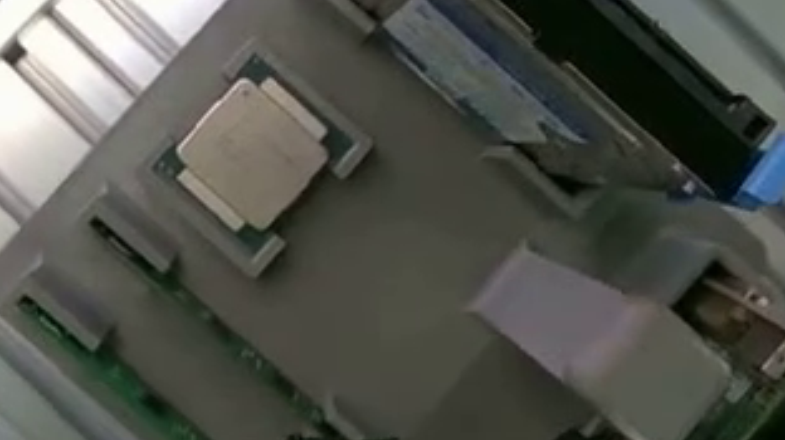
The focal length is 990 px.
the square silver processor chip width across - 4.3 cm.
